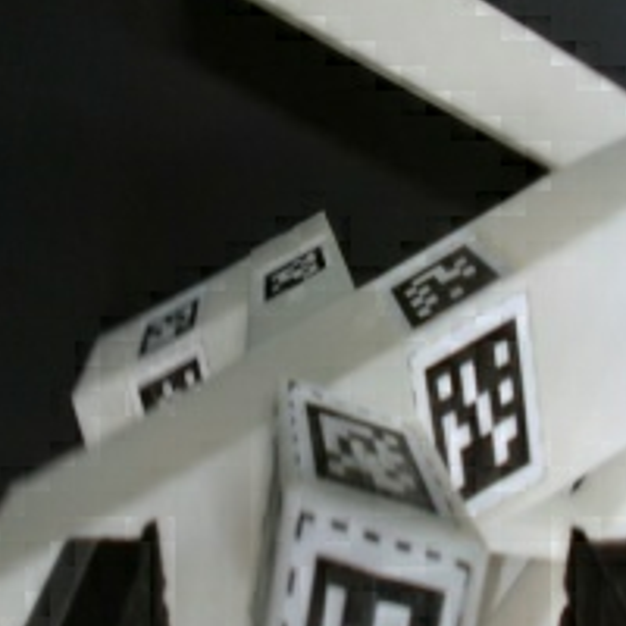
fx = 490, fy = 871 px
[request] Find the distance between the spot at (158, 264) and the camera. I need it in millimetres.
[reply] about 191 millimeters
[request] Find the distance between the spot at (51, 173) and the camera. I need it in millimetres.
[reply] about 183 millimeters
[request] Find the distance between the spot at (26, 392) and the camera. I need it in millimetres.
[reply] about 194 millimeters
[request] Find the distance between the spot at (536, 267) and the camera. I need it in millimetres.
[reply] about 101 millimeters
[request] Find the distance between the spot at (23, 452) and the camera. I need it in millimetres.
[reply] about 197 millimeters
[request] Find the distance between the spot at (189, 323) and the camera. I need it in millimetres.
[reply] about 171 millimeters
